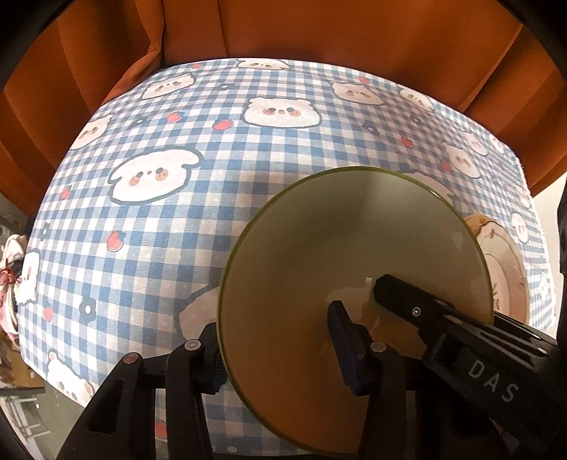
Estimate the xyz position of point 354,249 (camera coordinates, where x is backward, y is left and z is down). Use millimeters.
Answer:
(-117, -38, 2)

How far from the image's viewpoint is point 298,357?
0.096 m

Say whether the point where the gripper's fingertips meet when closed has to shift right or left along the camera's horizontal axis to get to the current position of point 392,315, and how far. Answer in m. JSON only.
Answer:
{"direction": "right", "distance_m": 0.064}

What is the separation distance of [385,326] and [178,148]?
0.864 feet

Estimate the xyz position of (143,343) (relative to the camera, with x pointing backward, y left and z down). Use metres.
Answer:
(-0.142, 0.120, 0.081)

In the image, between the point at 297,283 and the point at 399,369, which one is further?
the point at 297,283

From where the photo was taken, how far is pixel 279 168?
21.3 centimetres

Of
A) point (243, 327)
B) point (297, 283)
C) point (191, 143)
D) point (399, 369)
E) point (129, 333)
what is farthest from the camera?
point (191, 143)

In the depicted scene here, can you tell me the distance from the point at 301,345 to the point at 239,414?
9.9cm

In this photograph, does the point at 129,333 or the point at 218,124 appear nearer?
the point at 129,333

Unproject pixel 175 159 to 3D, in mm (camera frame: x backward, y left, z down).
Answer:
(-206, 122, -98)

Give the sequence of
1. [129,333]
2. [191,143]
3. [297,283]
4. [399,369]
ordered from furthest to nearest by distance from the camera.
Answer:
[191,143] > [129,333] > [297,283] > [399,369]

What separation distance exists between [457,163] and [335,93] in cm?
24.3

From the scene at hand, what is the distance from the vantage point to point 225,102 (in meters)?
0.248

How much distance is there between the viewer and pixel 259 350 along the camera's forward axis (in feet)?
0.269

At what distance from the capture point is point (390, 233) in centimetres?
11.1

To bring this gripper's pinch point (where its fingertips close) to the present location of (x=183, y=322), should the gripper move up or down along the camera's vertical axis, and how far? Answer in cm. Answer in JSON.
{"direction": "down", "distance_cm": 2.6}

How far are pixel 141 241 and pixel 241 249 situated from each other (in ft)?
0.485

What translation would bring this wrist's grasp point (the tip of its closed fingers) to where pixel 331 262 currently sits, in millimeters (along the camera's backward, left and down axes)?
(15, -25, -27)

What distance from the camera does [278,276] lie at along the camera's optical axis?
9.9 cm

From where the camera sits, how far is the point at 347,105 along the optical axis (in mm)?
276

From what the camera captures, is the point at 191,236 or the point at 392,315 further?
the point at 191,236

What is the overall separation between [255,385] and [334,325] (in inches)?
1.83

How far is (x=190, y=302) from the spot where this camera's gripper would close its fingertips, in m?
0.082

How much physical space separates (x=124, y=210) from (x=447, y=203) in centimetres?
26.5

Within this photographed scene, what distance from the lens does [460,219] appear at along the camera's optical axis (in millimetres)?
83

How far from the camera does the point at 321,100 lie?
0.892ft
